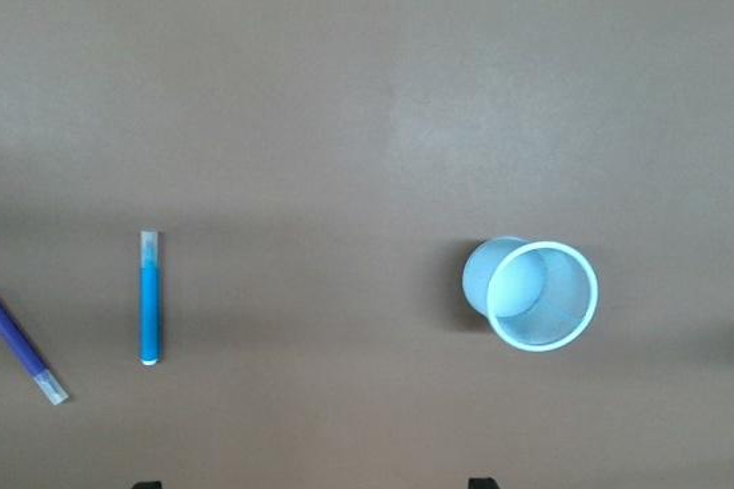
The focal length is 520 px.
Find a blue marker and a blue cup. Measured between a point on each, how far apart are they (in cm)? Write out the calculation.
Blue marker: pixel (151, 301), depth ≈ 49.1 cm
Blue cup: pixel (536, 291), depth ≈ 49.8 cm
Offset across the image ≈ 37.0 cm
Depth offset = 49.8 - 49.1 = 0.7 cm
Distance = sqrt(offset across the image^2 + depth offset^2) = sqrt(37.0^2 + 0.7^2) = 37.0 cm
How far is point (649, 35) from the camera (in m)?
0.45
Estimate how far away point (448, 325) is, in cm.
51.2
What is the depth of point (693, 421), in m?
0.54
